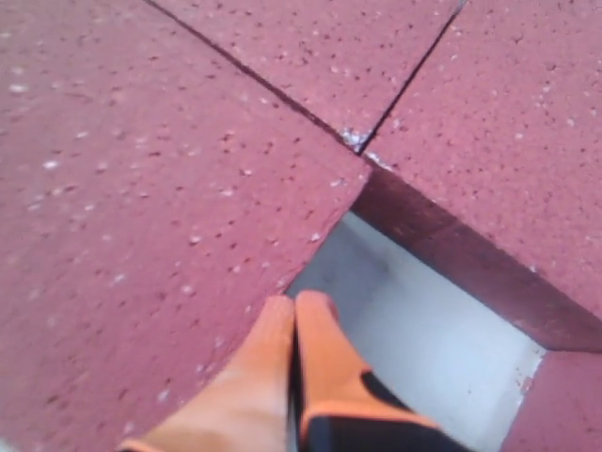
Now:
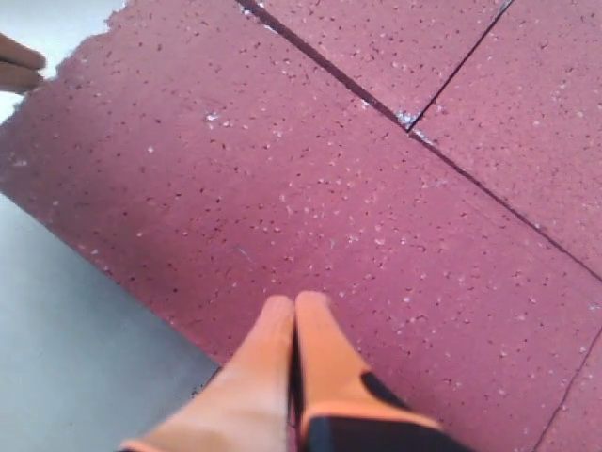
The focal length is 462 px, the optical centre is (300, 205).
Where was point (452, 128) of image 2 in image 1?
[415, 148]
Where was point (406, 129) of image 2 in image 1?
[356, 152]
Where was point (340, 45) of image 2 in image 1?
[261, 46]
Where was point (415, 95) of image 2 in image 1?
[363, 108]
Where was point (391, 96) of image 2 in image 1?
[333, 110]
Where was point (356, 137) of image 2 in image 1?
[288, 166]
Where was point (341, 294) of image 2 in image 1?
hidden
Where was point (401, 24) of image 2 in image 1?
[339, 18]
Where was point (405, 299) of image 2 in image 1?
hidden
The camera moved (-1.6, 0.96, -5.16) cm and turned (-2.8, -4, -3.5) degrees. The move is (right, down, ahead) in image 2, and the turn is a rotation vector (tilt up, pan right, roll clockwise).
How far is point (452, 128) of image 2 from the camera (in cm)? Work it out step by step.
Same point in image 1: (415, 148)
Lens distortion: small
Without the rotation = (415, 148) rotated by (2.8, 4, 3.5) degrees = (455, 132)
Parallax in y = 132 − 128 = 4 px, too small to triangulate
Estimated depth ≈ 20.0 cm
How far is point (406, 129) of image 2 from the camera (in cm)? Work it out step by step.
Same point in image 1: (356, 152)
Lens distortion: small
Without the rotation = (356, 152) rotated by (2.8, 4, 3.5) degrees = (393, 133)
Parallax in x = 393 − 406 = -13 px
Pixels from centre = 393 − 300 = 93 px
Depth = (focal length × move right − pixels from centre × move ahead) / parallax = (462 × (-1.6) − 93 × (-5.16)) / (-13) = (-739.2 − (-479.88)) / (-13) = -259.32 / (-13) = 19.9 cm
